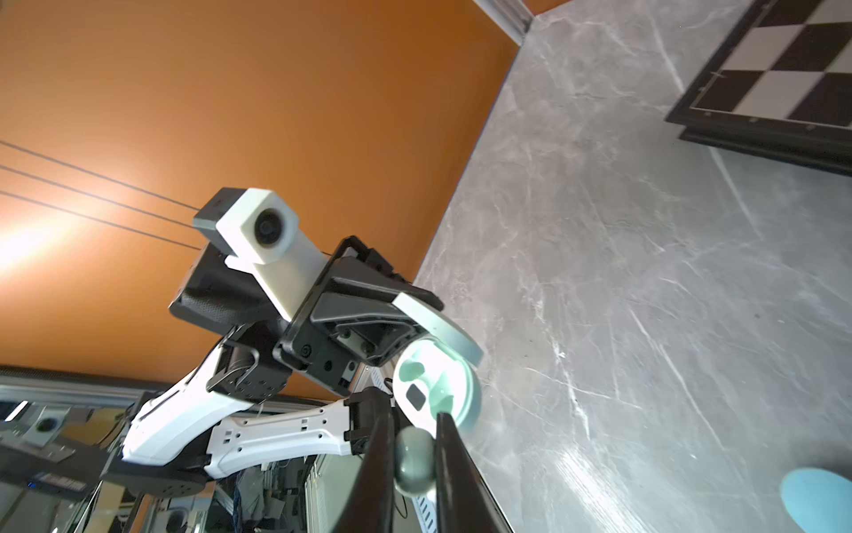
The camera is 36 centimeters above the table.
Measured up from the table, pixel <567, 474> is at 0 centimeters.
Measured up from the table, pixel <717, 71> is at 4 centimeters.
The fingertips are 30 centimeters off the table.
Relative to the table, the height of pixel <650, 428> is 0 centimeters.
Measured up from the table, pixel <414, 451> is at 30 centimeters.
